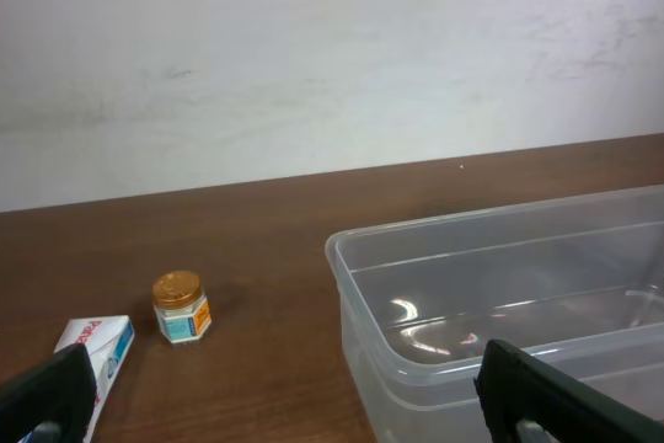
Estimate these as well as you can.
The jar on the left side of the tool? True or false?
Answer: True.
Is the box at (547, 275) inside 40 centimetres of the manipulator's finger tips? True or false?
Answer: True.
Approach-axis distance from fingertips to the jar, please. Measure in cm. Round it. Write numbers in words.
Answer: Eighteen centimetres.
